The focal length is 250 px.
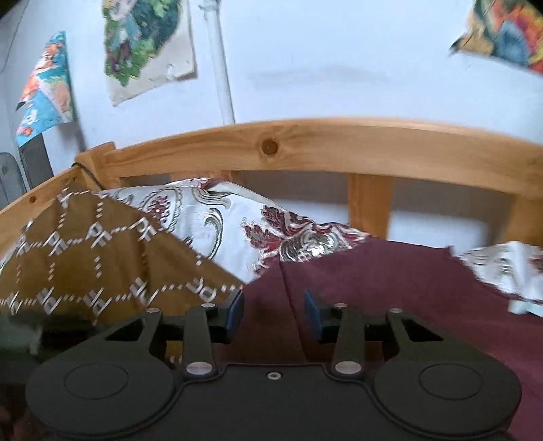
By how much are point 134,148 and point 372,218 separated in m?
0.387

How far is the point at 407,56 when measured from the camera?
0.648ft

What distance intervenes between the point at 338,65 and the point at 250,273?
0.826ft

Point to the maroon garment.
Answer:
(390, 292)

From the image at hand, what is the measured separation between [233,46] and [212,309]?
33.9cm

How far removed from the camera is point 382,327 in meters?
0.081

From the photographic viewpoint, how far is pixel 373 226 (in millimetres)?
264

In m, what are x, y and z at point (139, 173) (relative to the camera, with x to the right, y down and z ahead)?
(-0.234, -0.104, 0.381)

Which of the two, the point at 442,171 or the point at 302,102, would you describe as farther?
the point at 302,102

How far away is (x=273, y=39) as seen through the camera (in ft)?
0.817

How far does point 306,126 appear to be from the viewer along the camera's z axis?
0.240m

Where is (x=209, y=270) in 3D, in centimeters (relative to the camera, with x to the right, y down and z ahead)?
(-6.4, 3.6, 23.7)

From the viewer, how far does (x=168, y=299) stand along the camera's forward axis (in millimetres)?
223

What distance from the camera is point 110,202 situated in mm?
257

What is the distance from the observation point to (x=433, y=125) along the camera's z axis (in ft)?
0.599

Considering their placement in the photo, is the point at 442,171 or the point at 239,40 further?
the point at 239,40

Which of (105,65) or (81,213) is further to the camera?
(105,65)

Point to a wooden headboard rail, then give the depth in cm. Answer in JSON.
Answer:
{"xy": [322, 142], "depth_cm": 24.2}

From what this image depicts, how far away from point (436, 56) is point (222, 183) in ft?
0.963

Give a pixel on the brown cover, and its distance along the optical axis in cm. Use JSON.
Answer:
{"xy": [102, 265], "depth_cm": 22.8}
